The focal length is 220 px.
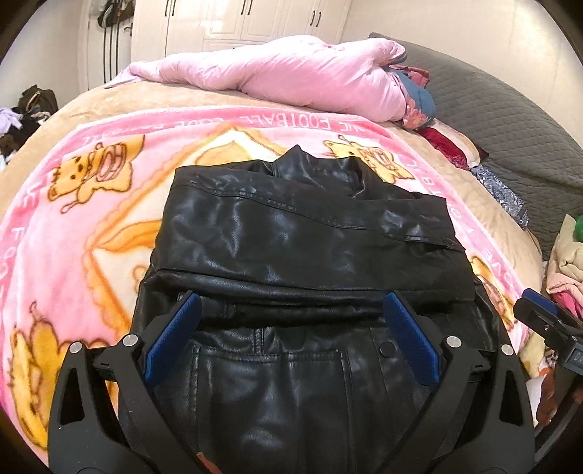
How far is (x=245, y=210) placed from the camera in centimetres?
23.2

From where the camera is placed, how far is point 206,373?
14.2 cm

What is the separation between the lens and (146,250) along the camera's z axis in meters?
0.222

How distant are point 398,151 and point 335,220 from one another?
475 mm

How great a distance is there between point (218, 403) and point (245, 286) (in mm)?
101

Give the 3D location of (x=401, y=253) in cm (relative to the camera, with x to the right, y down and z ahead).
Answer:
(13.3, 2.6, 24.7)

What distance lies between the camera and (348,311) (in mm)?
199

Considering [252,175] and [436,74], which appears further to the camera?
[436,74]

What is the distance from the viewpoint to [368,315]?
204 millimetres

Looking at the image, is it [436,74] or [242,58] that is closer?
[242,58]

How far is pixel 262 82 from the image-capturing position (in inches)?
26.92

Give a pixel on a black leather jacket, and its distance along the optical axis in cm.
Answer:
(302, 237), 22.9 cm

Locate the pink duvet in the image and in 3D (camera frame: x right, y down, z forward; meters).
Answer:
(292, 77), at (0.003, -0.531, 0.636)

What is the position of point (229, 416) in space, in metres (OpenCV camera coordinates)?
(-0.046, 0.136, 0.120)

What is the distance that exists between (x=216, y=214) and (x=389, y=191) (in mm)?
294

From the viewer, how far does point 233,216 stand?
22.2cm

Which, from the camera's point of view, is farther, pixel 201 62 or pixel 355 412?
pixel 201 62

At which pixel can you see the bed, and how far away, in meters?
(120, 98), 0.624 meters

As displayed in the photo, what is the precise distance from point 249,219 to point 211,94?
0.760 m

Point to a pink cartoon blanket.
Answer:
(73, 219)

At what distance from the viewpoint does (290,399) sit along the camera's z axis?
5.41 inches
